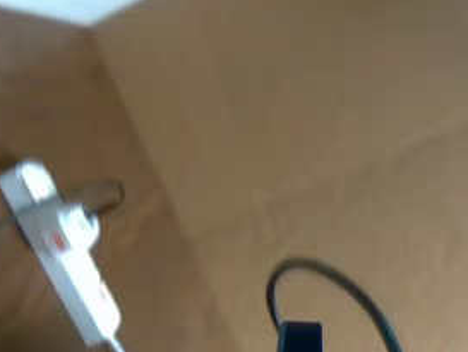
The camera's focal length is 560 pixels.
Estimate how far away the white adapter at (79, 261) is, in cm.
61.3
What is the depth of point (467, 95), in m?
0.900
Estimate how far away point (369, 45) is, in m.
0.902
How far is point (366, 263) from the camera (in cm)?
98.6
